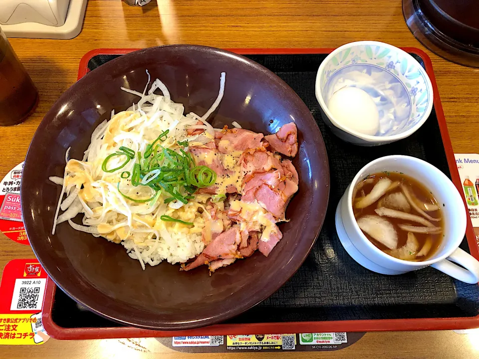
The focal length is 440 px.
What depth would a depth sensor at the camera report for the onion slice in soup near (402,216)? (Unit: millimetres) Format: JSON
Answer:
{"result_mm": 366}
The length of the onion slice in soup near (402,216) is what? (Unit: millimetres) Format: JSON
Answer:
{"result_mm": 52}
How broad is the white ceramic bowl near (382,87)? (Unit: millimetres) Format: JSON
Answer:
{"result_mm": 111}
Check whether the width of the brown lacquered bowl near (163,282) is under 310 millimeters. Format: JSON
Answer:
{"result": true}
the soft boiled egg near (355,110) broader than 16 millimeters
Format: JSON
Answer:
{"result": true}
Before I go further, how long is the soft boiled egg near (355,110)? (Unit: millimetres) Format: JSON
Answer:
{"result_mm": 53}
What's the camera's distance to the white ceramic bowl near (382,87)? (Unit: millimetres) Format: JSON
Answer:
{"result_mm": 428}
